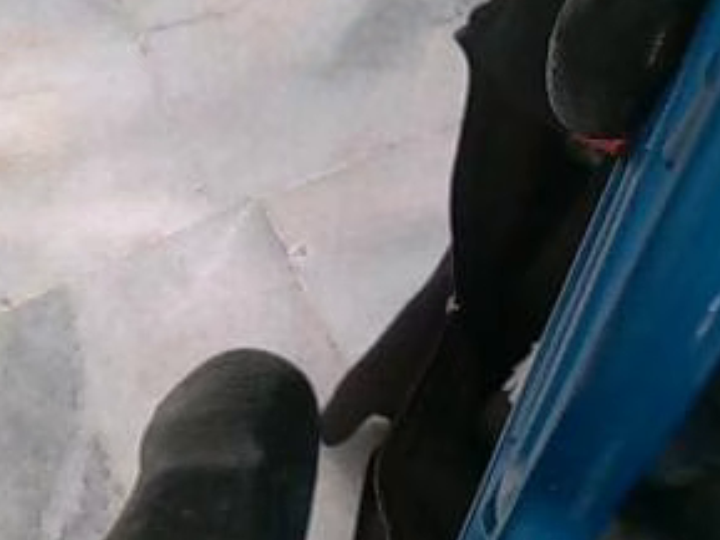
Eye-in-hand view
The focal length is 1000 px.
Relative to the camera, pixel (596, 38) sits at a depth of 11.0 centimetres.
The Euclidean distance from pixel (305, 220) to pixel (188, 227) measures 10.3 centimetres.
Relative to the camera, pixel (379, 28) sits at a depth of 96.6 centimetres.
